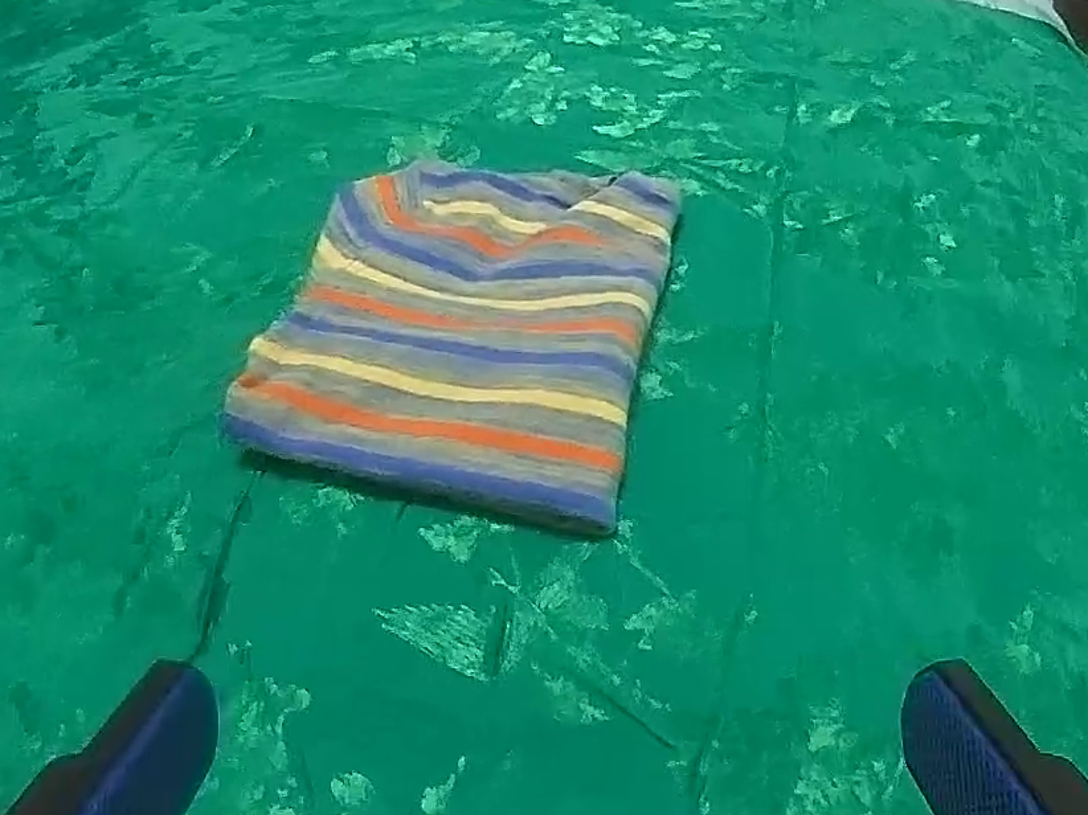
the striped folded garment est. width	20 cm
